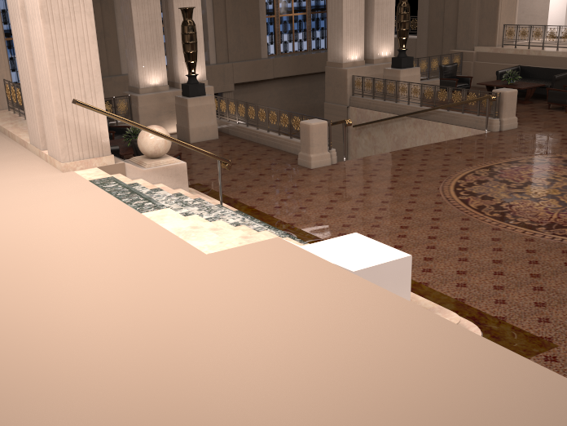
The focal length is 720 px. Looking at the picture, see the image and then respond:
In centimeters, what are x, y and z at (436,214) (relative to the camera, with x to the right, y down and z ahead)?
(217, 3, 1042)

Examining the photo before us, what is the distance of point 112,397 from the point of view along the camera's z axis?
4128 millimetres

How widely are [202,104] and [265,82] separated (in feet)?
36.1

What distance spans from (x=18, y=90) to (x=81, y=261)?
26.2 feet

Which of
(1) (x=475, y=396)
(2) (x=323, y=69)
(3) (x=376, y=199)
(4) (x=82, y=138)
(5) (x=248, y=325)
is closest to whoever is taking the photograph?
(1) (x=475, y=396)

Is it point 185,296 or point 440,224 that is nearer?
point 185,296

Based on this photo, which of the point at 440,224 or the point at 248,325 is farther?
the point at 440,224

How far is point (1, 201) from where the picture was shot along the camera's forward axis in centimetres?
835

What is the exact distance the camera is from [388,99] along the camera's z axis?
18451 mm

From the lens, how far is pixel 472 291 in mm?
7799

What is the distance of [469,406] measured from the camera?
13.0 feet

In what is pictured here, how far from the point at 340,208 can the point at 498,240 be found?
2.47 m

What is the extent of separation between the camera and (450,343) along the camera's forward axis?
4667 mm

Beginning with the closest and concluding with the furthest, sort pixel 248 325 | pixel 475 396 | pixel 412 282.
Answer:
pixel 475 396 < pixel 248 325 < pixel 412 282

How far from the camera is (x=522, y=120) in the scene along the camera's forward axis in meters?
16.7

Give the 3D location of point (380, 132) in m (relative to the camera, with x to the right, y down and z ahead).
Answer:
(2.46, -2.02, 18.72)

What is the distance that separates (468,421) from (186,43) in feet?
42.8

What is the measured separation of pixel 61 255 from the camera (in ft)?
21.3

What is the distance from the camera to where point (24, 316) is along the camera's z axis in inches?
207

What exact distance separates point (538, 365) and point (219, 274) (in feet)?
8.57

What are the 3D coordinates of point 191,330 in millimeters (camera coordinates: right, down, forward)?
(-639, 822, 4938)

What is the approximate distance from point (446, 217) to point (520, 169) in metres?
3.07

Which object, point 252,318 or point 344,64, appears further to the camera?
point 344,64
